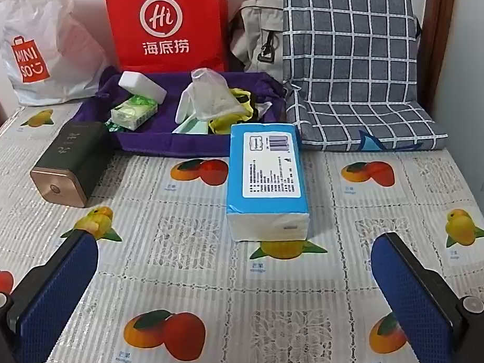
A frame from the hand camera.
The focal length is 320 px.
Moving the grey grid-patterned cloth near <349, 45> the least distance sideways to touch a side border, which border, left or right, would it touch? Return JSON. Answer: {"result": "right"}
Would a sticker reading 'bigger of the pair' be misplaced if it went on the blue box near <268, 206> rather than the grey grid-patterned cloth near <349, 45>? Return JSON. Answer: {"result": "yes"}
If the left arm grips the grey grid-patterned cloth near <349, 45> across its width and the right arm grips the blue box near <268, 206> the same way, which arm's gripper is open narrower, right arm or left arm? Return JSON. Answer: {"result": "right arm"}
